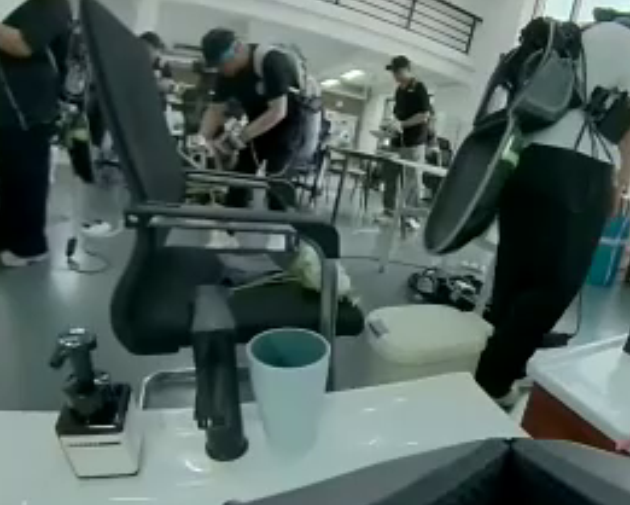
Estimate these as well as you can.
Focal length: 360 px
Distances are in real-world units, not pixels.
spatial distance the point at (582, 353) to the point at (467, 85):
6.1 m
farther object (the point at (237, 424) | the point at (580, 3)):
the point at (580, 3)
range to the point at (394, 230):
2.3 m
